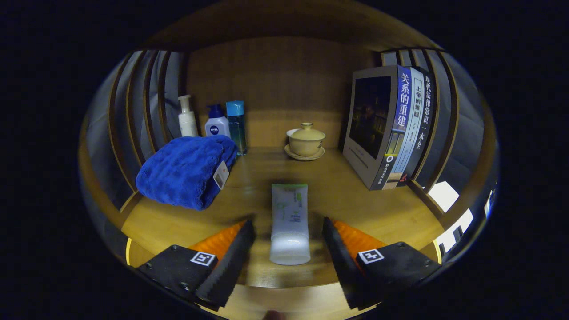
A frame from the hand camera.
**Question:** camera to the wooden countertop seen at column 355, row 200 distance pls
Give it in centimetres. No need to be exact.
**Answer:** Roughly 21 centimetres.

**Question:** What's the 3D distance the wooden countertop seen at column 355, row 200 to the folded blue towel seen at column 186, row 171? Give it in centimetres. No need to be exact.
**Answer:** Roughly 27 centimetres.

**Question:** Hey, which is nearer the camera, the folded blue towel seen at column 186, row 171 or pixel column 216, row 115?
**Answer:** The folded blue towel seen at column 186, row 171.

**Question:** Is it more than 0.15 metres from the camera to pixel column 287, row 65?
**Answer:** Yep.

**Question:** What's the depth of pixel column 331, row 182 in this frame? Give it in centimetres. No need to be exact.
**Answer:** Roughly 26 centimetres.

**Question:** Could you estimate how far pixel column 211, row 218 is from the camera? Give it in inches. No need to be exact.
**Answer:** Roughly 7 inches.

